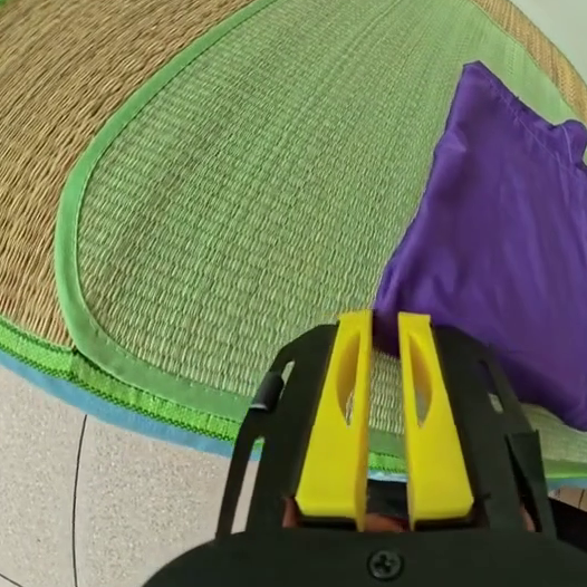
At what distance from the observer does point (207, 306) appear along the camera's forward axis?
22.7 cm

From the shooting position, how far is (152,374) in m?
0.205

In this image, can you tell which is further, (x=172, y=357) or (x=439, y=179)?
(x=439, y=179)

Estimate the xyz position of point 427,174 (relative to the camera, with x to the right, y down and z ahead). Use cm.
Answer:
(14.8, -14.3, 33.0)

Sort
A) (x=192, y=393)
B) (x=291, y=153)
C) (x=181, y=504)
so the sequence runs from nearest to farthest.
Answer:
(x=192, y=393), (x=291, y=153), (x=181, y=504)

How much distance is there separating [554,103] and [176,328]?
37.26 inches

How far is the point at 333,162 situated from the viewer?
0.290 meters

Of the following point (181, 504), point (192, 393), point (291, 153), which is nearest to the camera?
point (192, 393)

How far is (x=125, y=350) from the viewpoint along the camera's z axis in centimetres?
20.2

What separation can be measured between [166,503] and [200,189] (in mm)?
976

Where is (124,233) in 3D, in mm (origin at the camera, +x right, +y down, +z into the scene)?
(-124, -44, 217)

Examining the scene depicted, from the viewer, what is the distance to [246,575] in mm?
44

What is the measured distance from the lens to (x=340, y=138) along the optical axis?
0.300 meters

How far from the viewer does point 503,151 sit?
1.204ft

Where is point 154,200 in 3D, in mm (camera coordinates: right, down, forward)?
(-108, -70, 229)

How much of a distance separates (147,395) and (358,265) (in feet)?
0.649

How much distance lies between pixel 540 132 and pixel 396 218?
439 millimetres

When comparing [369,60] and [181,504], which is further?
[181,504]

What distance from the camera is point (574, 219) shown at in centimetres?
39.2

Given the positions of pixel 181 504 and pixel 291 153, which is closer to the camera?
pixel 291 153

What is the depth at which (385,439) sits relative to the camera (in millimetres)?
233

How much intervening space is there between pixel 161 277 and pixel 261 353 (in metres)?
0.091

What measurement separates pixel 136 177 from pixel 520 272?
1.344 feet
